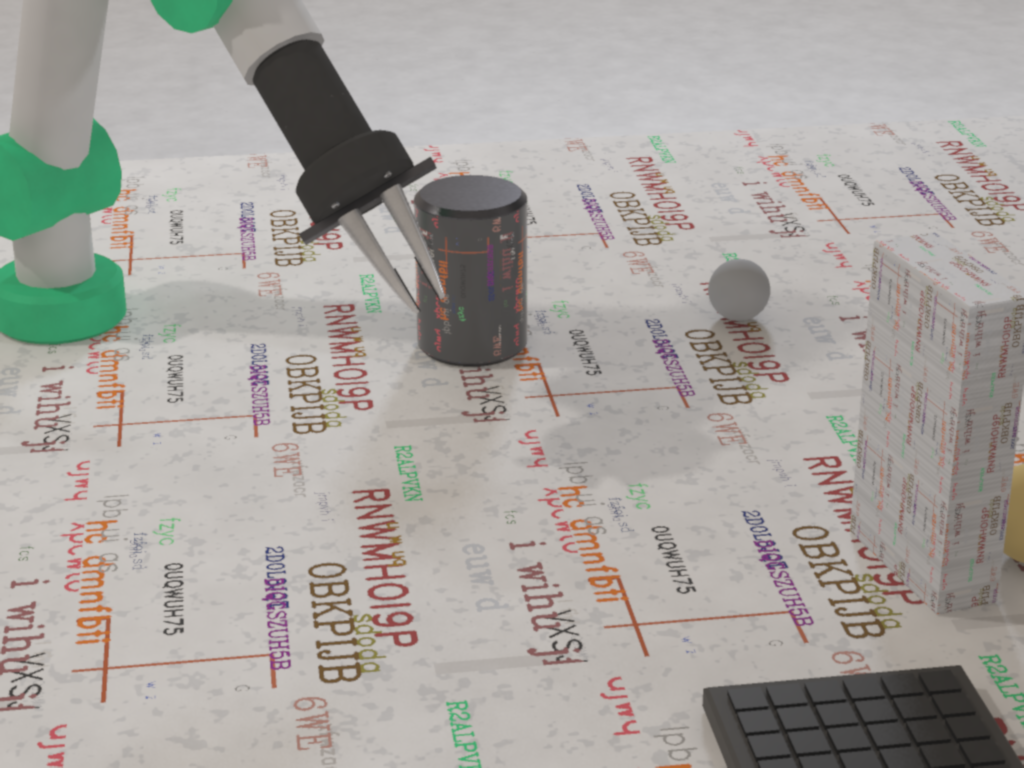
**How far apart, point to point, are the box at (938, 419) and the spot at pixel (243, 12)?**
The straight-line distance between the box at (938, 419) and the spot at pixel (243, 12) is 45 cm.

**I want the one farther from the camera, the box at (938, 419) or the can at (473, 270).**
Out of the box at (938, 419) and the can at (473, 270), the one further from the camera is the can.

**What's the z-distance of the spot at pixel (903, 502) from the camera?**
The depth of the spot at pixel (903, 502) is 106 cm.

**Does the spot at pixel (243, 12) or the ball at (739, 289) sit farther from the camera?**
Comparing how far the spot at pixel (243, 12) and the ball at (739, 289) are from the camera, the farther is the ball at (739, 289).

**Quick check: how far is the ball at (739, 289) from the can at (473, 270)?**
Going straight from the ball at (739, 289) to the can at (473, 270) covers 19 cm.

